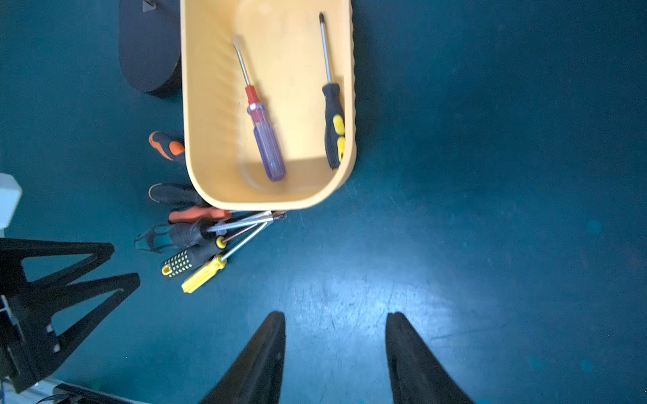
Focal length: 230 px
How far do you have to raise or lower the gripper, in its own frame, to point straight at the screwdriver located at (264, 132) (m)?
Go 0.037 m up.
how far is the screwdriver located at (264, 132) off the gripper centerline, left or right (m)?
Should be 0.070 m left.
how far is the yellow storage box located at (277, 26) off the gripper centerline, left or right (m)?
Should be 0.058 m left.
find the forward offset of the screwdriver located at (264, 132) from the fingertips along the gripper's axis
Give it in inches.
Still 7.5 in.
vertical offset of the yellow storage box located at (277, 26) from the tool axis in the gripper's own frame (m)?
Go 0.138 m up.
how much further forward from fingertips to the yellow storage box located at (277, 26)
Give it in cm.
Approx. 25.6 cm.
